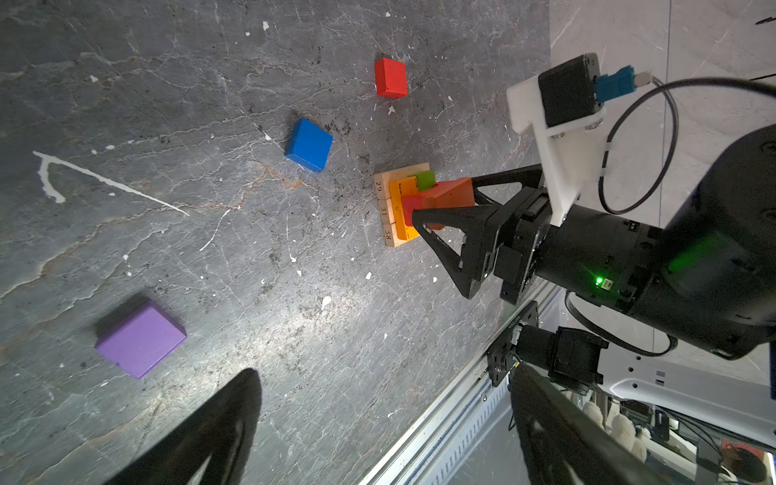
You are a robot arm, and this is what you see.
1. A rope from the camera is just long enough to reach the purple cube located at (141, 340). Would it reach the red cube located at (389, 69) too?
no
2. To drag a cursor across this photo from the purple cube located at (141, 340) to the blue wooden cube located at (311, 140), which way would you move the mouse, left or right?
right
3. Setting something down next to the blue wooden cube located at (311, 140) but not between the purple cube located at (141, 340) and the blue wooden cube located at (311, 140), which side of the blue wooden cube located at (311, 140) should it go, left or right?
right
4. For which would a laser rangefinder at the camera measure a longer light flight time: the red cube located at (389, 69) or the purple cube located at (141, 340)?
the red cube
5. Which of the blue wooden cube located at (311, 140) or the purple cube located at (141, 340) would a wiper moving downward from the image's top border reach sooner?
the blue wooden cube
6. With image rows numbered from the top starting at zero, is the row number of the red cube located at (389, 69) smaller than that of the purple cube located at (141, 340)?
yes
